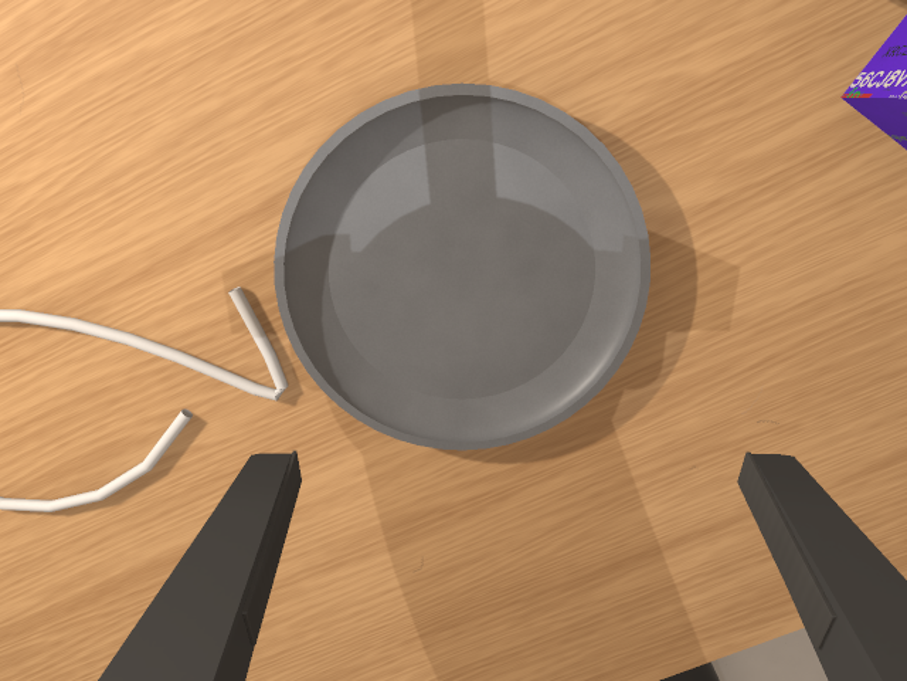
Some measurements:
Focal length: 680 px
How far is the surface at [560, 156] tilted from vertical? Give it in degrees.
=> 69
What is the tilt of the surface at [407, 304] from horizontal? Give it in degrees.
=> 0
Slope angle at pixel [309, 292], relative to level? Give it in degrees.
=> 23
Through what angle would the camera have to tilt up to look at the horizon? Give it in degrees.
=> 70
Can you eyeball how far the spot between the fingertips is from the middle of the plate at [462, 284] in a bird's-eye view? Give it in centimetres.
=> 0.8
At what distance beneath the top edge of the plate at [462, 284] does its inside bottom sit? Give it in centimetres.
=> 0.9
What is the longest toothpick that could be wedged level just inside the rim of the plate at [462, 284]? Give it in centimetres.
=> 13.2
